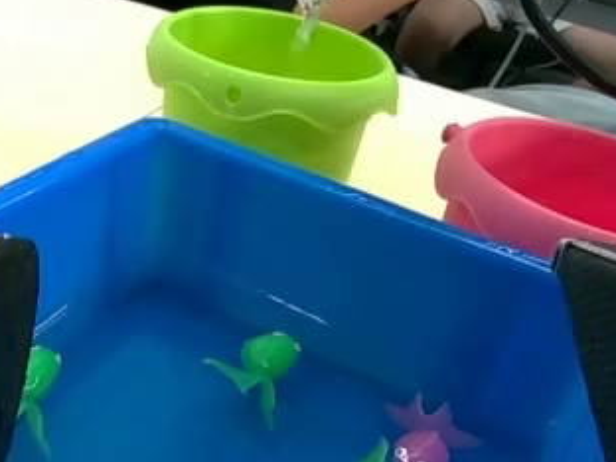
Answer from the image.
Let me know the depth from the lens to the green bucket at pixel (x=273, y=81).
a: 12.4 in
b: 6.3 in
a
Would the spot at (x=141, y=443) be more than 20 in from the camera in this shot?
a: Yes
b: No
b
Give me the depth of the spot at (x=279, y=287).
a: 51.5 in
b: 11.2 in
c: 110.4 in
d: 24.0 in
b
